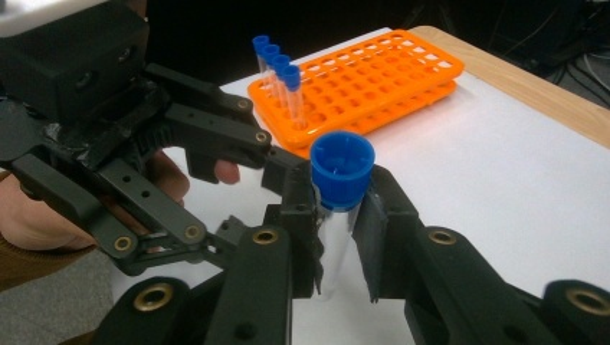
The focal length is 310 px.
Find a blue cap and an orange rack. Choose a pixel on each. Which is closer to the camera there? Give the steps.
Blue cap: pixel (341, 154), depth: about 9.1 cm
Orange rack: pixel (376, 81), depth: about 37.3 cm
Comparison: 9.1 < 37.3
Closer: blue cap
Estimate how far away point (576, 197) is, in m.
0.294
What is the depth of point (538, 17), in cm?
119.1
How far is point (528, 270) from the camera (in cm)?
25.3
